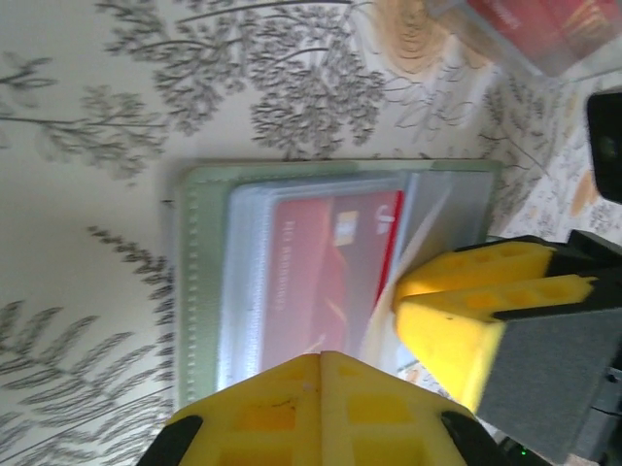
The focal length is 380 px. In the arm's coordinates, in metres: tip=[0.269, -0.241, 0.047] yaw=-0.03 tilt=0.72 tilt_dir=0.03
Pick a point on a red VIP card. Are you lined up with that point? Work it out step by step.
Red VIP card: at (331, 245)
Where the gripper would land if lowered vertically: (263, 324)
Error right in the image ≈ 0.025 m
Error up in the image ≈ 0.018 m
Image right, in the arm's axes = (cos(yaw), sin(yaw)) = (cos(-0.03), sin(-0.03)) = (1.000, -0.030)
Image up, in the arm's axes = (-sin(yaw), cos(yaw)) = (0.030, 1.000)
Move = error right · image right + error up · image up = 0.025 · (1.000, -0.030) + 0.018 · (0.030, 1.000) = (0.026, 0.017) m
New position = tip + move = (0.269, -0.241) + (0.026, 0.017) = (0.295, -0.224) m
Length of the move = √(0.026² + 0.017²) = 0.031 m
Lined up (within 0.02 m)? 0.031 ≥ 0.02, so no
